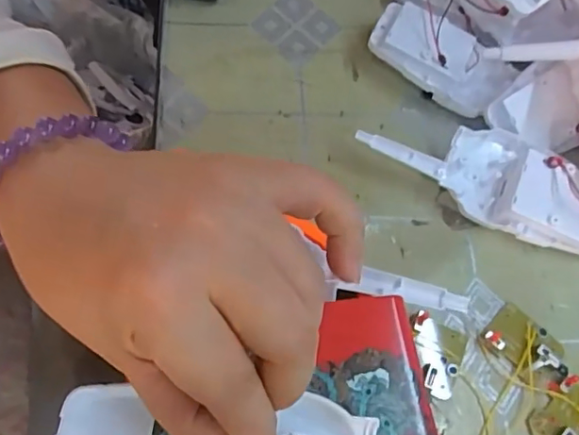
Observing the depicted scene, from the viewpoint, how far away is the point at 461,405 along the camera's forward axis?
30.9 cm

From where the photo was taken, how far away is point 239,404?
15.9cm

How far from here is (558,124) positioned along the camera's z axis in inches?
15.00

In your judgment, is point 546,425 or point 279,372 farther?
point 546,425

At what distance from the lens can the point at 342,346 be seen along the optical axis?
22.3 centimetres

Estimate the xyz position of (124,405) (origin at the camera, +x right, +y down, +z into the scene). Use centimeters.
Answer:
(-6.2, 7.0, 19.9)

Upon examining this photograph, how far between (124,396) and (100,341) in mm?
44

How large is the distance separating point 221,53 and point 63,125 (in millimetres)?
232

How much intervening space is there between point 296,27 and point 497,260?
22.6 centimetres

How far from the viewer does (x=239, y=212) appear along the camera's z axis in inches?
6.30

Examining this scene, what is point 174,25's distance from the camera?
1.377 feet

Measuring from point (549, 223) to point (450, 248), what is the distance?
2.35 inches

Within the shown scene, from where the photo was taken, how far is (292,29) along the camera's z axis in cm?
42.8

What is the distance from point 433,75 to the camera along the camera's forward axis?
0.39 m

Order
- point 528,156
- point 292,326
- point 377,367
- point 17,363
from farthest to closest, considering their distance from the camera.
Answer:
1. point 528,156
2. point 17,363
3. point 377,367
4. point 292,326

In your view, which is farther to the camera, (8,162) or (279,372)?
(8,162)

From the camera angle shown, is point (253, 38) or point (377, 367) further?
point (253, 38)

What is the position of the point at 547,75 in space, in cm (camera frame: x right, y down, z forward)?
(17.0, -9.3, 37.9)

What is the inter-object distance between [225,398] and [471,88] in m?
0.33

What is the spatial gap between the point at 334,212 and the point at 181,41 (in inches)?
11.04

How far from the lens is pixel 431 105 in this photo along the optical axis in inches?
16.08

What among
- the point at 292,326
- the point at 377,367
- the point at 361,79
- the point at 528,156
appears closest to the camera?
the point at 292,326

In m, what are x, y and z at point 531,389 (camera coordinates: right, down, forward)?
(0.137, 0.098, 0.316)
